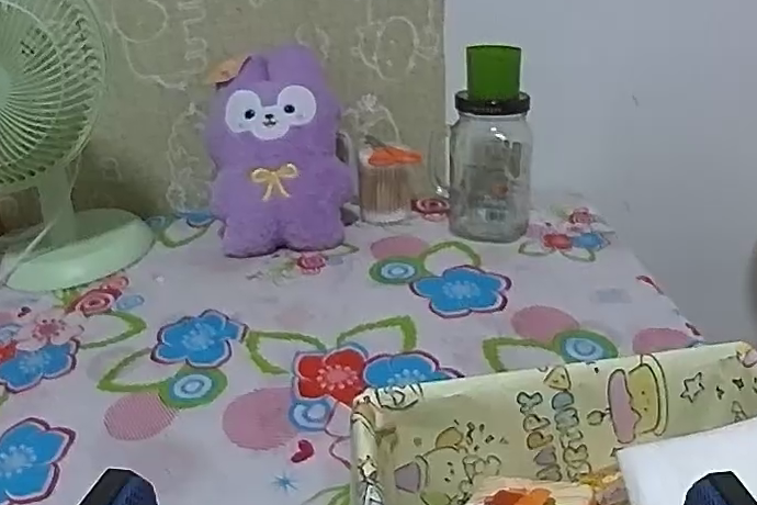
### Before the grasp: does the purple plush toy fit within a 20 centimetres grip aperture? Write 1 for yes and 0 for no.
1

